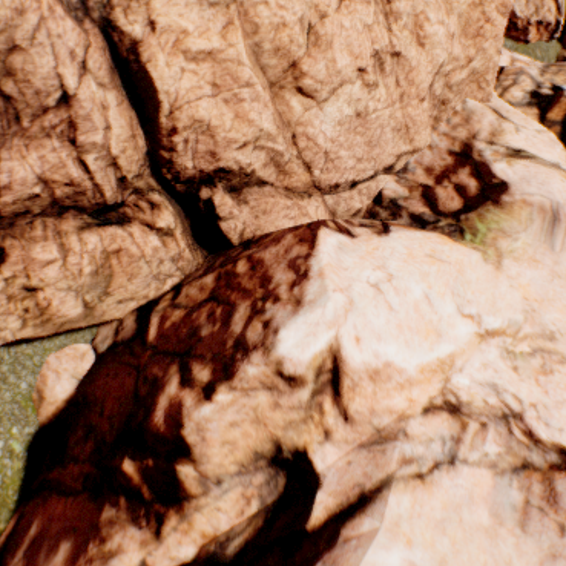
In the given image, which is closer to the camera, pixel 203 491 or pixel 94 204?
pixel 203 491

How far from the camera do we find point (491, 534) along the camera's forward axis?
492 centimetres

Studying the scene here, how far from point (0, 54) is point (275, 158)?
3348 millimetres

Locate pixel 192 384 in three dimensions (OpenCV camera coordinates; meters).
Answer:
(-0.84, 0.92, 5.04)

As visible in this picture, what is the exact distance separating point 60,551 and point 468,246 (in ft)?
18.2

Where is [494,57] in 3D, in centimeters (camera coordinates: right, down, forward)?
(347, -368, 727)

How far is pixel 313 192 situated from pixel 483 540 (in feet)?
14.9

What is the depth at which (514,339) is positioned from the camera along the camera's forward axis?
19.6 feet

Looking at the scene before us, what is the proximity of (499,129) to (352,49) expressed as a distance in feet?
9.00

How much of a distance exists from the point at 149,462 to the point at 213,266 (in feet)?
8.20

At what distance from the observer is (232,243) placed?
6918 millimetres

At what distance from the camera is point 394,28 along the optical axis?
648 cm

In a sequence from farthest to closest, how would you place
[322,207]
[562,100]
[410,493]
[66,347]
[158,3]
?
[562,100] > [322,207] > [66,347] > [158,3] > [410,493]

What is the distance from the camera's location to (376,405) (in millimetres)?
5077

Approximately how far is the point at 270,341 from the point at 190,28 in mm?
3956

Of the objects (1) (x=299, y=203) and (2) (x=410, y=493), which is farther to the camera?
(1) (x=299, y=203)

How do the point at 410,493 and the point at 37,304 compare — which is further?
the point at 37,304

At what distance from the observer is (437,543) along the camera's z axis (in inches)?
179

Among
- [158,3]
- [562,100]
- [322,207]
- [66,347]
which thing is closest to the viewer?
[158,3]

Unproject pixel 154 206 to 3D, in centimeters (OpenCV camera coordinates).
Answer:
(-168, -106, 659)

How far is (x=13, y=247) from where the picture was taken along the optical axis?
20.0ft

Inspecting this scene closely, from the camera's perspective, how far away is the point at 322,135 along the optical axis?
6.81 m

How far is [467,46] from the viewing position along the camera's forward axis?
701 cm
